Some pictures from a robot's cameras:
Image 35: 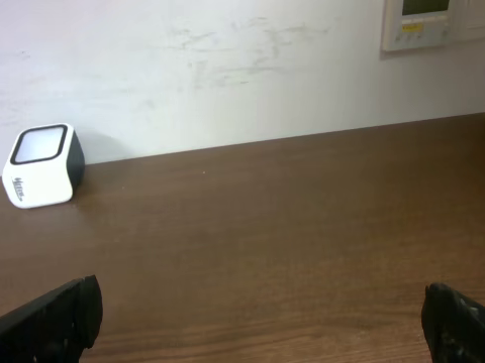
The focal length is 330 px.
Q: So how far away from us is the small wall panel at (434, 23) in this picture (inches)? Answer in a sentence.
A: The small wall panel at (434, 23) is at a depth of 22.2 inches.
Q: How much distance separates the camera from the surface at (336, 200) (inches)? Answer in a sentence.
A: The surface at (336, 200) is at a depth of 17.2 inches.
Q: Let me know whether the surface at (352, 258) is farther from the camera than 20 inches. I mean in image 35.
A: nope
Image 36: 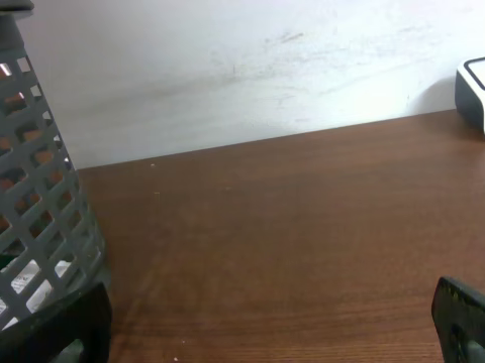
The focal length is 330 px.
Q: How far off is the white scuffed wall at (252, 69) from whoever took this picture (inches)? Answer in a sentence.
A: The camera sees the white scuffed wall at (252, 69) at a depth of 22.9 inches.
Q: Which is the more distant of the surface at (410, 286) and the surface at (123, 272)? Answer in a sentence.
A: Comparing the surface at (410, 286) with the surface at (123, 272), the object at greater depth is the surface at (123, 272).
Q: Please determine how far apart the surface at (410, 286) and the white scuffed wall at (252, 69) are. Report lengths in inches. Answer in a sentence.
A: Measured point to point, the surface at (410, 286) and the white scuffed wall at (252, 69) are 17.4 inches apart.
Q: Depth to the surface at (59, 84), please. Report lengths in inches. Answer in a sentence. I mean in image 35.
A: Looking through the camera, the surface at (59, 84) is about 21.8 inches away.
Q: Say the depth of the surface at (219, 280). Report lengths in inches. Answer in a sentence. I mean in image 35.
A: The surface at (219, 280) appears at a camera distance of 13.2 inches.
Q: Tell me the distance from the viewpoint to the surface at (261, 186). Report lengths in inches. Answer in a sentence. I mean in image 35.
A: The camera sees the surface at (261, 186) at a depth of 19.3 inches.
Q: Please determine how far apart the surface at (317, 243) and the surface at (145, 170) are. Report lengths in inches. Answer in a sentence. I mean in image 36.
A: The actual distance between the surface at (317, 243) and the surface at (145, 170) is close to 16.2 inches.
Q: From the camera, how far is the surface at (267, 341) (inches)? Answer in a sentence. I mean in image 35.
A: The surface at (267, 341) is at a depth of 10.6 inches.
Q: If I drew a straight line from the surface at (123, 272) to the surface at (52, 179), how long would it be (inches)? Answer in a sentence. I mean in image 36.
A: In the real scene, the surface at (123, 272) and the surface at (52, 179) are separated by 5.7 inches, point to point.
